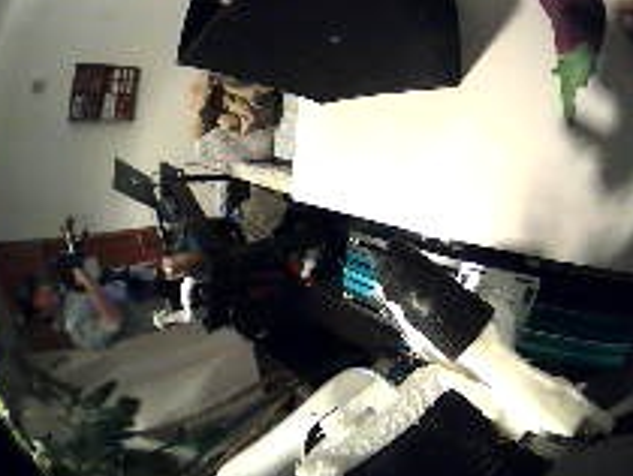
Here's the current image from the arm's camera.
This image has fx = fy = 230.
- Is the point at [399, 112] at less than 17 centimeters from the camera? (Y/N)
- N.
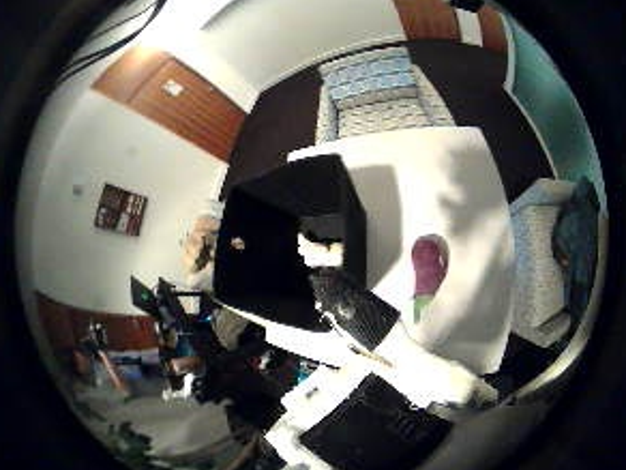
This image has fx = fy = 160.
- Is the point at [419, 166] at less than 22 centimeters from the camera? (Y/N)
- N.
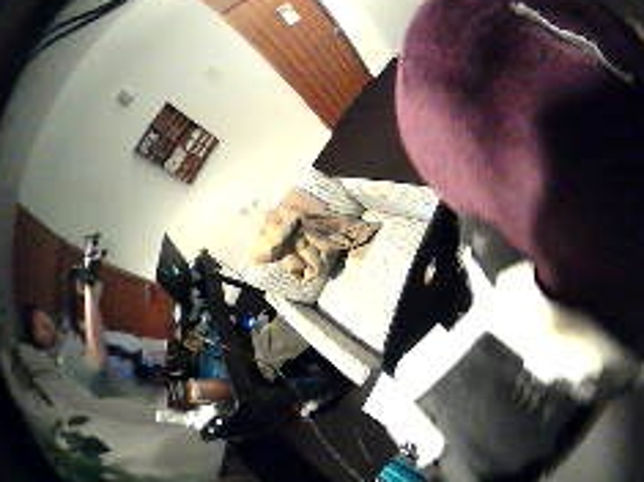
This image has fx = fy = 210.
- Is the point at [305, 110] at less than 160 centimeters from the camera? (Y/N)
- N.
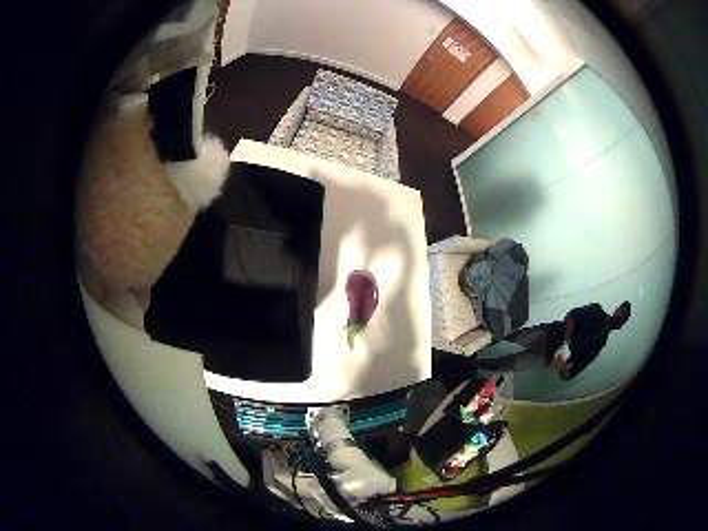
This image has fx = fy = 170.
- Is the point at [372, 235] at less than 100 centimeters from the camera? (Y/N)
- Y.
